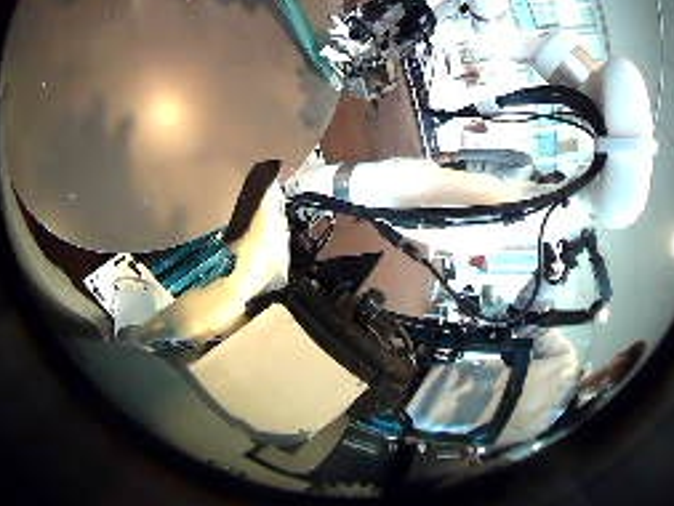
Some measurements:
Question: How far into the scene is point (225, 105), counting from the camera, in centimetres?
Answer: 22.8 cm, roughly.

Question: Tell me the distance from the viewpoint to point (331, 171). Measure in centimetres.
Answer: 38.1 cm.

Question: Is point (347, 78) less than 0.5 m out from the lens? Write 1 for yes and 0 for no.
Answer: 1

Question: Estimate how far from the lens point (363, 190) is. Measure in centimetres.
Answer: I'd say 33.7 cm.

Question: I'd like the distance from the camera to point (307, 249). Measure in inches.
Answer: Roughly 21.1 in from the viewpoint.

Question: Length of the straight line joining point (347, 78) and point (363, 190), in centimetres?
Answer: It comes to 19.3 cm.

